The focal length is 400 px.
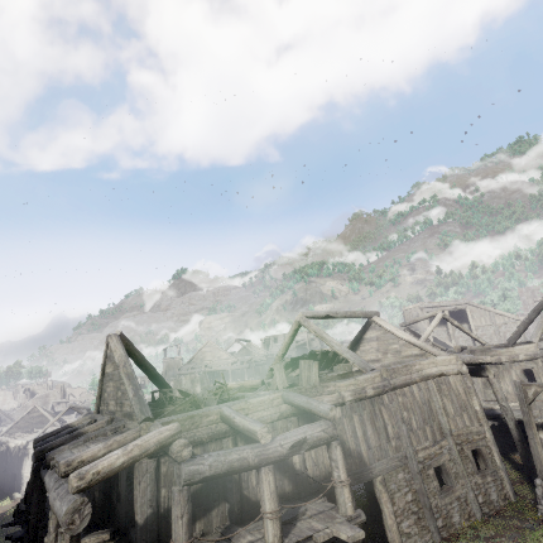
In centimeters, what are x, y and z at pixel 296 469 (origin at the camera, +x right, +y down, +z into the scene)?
(75, 621, 1346)

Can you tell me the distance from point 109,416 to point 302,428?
809cm

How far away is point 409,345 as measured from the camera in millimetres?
21131

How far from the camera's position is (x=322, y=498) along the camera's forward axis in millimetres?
12887

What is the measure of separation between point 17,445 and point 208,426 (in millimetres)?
47207

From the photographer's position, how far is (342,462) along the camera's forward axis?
38.7ft

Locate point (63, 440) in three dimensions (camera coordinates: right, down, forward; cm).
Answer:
(-718, 576, 1430)

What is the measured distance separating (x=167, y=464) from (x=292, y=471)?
13.3ft

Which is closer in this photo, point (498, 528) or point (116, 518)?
point (116, 518)

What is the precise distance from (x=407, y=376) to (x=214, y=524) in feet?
30.5

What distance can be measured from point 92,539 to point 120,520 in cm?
109

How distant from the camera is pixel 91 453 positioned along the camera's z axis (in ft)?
36.3

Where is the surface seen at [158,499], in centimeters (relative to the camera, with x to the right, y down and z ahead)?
(-304, 602, 1128)

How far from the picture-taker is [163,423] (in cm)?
1185

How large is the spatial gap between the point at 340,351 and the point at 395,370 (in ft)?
8.20

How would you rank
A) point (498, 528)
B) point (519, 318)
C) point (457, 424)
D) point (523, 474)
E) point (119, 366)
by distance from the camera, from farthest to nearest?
point (519, 318) → point (523, 474) → point (457, 424) → point (498, 528) → point (119, 366)

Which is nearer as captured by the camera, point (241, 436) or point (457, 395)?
point (241, 436)

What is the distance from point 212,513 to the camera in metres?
11.9

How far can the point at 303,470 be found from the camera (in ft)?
44.3

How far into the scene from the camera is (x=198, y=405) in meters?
14.1

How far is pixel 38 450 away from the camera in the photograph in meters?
13.9

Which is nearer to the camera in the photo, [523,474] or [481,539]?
[481,539]

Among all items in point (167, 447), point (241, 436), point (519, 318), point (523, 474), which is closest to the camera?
point (167, 447)
